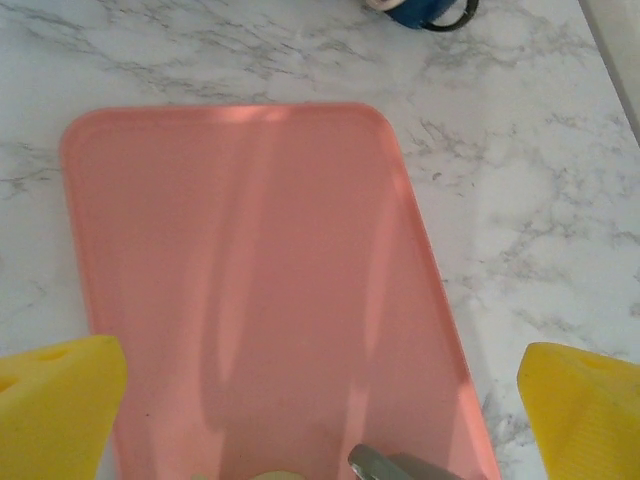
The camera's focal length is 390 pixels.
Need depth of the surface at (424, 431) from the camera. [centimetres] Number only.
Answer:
31.5
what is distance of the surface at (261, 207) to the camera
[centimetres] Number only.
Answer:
30.5
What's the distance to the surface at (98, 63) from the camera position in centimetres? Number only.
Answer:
28.4
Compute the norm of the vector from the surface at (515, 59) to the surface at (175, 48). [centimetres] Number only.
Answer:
42.6
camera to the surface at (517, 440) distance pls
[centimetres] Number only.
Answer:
35.5
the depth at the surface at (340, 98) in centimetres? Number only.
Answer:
36.8
